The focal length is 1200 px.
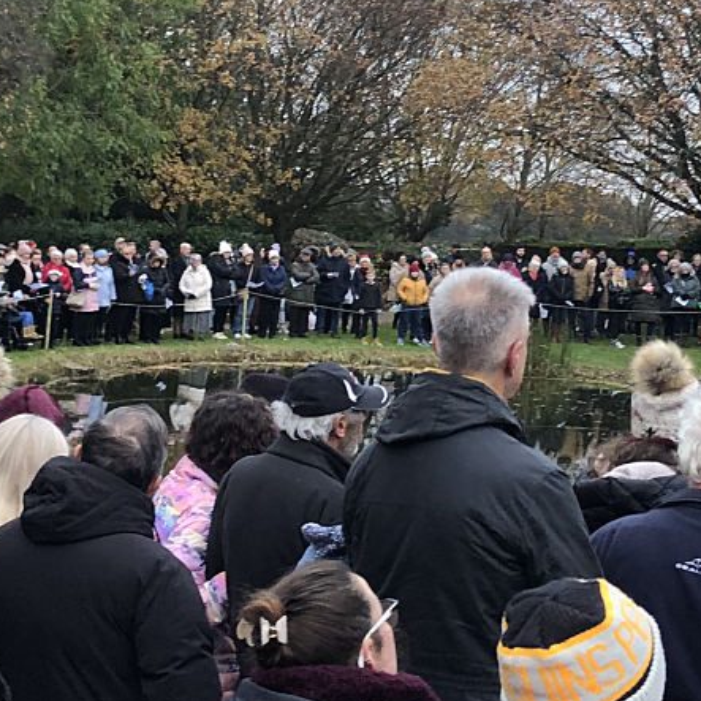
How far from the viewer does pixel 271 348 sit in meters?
21.8

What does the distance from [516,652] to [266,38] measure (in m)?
32.4

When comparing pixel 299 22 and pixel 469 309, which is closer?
pixel 469 309

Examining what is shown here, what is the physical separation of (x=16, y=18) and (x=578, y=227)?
26.0 metres

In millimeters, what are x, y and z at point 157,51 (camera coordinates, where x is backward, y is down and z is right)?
(-29486, -7205, -4645)

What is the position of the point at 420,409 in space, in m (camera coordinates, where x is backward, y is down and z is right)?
(-3.12, 0.15, 0.18)

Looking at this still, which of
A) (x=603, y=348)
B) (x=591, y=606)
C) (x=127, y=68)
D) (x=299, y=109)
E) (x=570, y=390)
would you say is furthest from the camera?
(x=299, y=109)

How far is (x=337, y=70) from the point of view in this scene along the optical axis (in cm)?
3339

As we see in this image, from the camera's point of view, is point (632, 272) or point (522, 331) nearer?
point (522, 331)

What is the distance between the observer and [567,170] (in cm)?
3832

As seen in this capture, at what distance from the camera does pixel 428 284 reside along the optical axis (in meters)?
25.4

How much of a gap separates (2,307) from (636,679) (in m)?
17.9

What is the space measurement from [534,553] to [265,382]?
306cm

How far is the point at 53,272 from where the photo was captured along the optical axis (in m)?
20.1

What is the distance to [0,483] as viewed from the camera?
3.94 meters

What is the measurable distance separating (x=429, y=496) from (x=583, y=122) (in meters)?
28.3

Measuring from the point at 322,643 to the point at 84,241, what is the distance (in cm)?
2897

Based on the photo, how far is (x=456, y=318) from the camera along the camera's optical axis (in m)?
3.24

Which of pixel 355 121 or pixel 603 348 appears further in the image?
pixel 355 121

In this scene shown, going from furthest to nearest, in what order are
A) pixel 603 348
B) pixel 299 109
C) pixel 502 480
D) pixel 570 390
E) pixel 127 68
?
pixel 299 109 > pixel 127 68 > pixel 603 348 > pixel 570 390 > pixel 502 480

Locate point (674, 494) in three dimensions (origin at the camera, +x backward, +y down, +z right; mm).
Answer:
(-3121, 378, 852)

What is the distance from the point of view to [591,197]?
33.0 m

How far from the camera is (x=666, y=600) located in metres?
2.94
